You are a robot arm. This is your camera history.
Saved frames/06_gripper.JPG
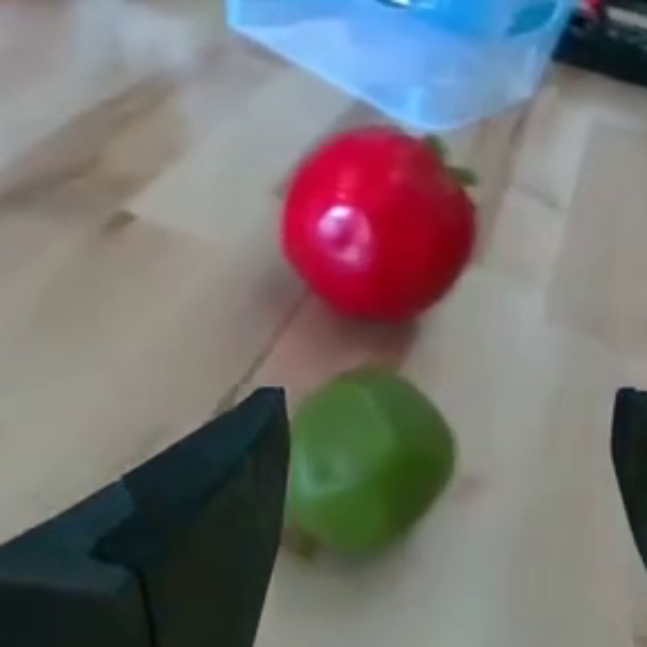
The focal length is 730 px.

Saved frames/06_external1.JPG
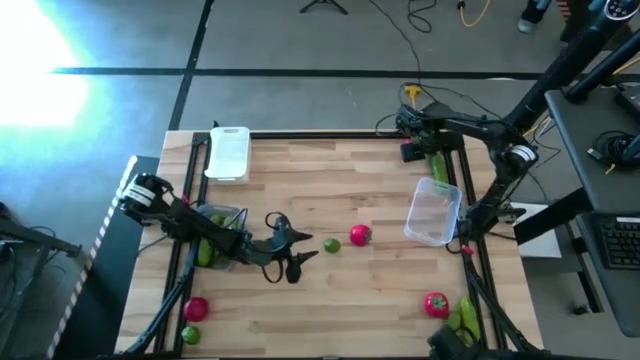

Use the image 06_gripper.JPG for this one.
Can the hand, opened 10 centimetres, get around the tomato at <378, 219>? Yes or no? Yes
